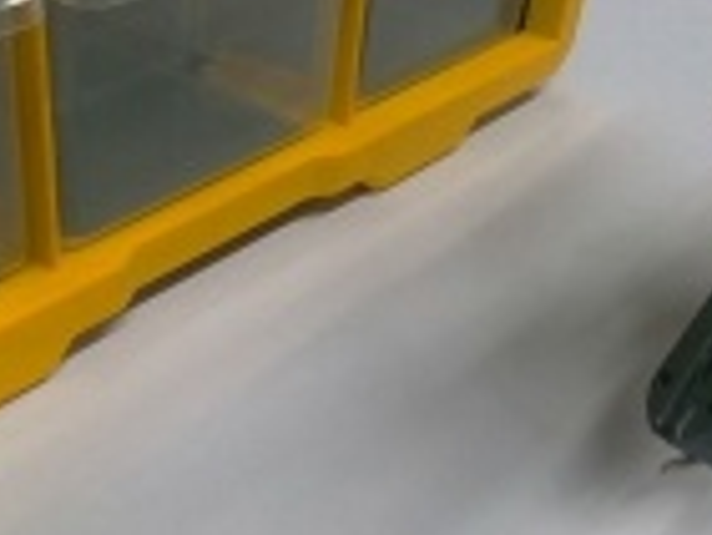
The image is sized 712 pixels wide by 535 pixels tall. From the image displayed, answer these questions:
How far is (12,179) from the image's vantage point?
256 mm

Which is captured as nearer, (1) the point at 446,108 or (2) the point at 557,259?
(2) the point at 557,259

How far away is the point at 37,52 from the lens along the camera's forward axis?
24.1 centimetres

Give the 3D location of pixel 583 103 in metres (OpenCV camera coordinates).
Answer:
(0.087, -0.063, 0.446)

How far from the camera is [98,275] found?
276 millimetres

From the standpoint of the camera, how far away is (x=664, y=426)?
247mm

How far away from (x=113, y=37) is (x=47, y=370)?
0.08 meters

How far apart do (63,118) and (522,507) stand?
0.14 m

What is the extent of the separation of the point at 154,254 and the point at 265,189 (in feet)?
0.15

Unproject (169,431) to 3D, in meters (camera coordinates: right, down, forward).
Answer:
(-0.046, 0.040, 0.264)

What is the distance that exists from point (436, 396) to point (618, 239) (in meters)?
0.11

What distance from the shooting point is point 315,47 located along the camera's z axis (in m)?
0.34

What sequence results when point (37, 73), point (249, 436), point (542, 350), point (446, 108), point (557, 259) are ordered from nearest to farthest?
point (37, 73) → point (249, 436) → point (542, 350) → point (557, 259) → point (446, 108)

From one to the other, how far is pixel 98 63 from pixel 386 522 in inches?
5.05

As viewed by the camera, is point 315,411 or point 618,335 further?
point 618,335

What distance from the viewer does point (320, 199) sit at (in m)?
0.36

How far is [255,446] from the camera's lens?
0.862 ft

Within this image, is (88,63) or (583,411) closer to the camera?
(88,63)

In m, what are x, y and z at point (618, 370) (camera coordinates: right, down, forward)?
(0.070, 0.029, 0.305)

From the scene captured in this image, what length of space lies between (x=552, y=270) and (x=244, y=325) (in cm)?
10.1

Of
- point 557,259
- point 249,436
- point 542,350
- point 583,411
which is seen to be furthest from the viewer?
point 557,259

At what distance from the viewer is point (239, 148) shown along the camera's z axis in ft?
1.07

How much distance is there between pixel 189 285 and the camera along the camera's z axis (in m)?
0.32
